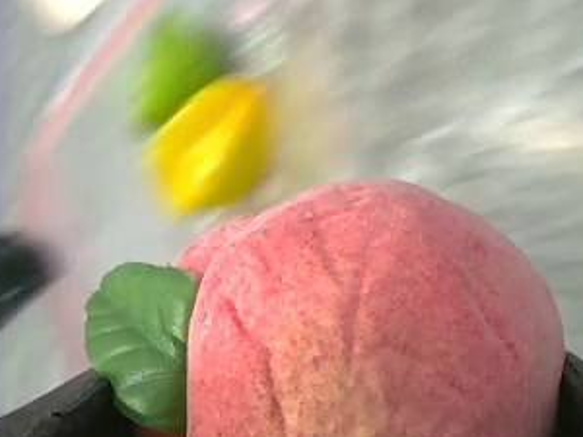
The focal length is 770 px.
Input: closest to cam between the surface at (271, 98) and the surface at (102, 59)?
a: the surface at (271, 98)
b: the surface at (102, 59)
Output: a
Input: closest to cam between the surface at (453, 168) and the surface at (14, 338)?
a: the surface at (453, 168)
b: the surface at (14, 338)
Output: a
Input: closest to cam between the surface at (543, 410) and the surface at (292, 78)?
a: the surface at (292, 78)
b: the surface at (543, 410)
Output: b
